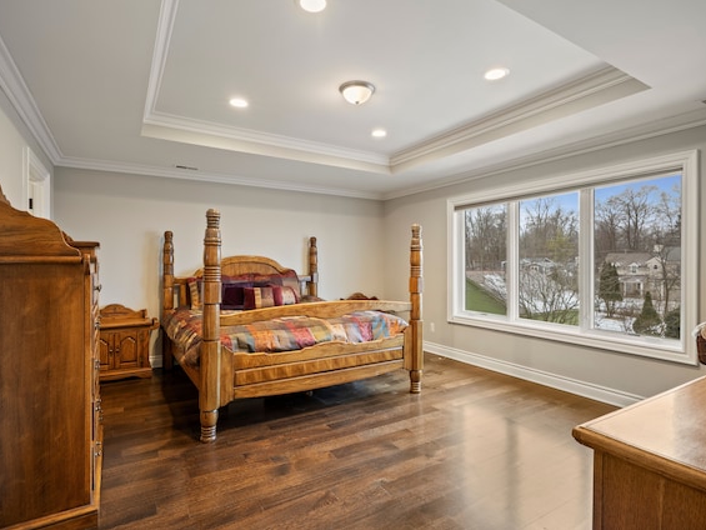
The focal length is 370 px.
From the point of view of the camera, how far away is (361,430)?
111 inches

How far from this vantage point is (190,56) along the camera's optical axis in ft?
7.66

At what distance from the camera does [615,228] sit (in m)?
3.51

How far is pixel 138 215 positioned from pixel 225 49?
9.09 ft

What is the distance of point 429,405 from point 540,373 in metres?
1.41

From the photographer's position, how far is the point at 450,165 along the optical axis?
4.25 m

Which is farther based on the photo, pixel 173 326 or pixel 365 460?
pixel 173 326

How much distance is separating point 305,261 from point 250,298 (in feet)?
4.35

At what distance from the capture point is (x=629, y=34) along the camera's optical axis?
188 centimetres

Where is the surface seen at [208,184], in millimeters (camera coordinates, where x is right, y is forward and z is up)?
(-1837, 4691, 1020)

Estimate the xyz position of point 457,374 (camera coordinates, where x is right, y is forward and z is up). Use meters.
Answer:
(1.16, 4.21, -1.22)

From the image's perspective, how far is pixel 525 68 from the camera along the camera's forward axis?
99.1 inches

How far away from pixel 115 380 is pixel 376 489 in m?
3.12

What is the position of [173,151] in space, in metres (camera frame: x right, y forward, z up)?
(-1.79, 3.68, 1.13)

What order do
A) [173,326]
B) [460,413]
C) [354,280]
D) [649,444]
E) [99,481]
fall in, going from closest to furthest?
[649,444] < [99,481] < [460,413] < [173,326] < [354,280]

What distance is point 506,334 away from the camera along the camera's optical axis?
168 inches

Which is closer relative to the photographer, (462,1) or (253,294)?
(462,1)

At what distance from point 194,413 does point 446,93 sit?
10.7ft

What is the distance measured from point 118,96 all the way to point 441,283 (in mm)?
4018

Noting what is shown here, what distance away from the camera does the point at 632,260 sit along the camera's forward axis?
11.1 ft

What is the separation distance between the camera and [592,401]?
343cm

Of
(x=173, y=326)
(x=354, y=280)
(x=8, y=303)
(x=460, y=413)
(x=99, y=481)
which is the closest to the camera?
(x=8, y=303)

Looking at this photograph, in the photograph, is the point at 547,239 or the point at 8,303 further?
the point at 547,239
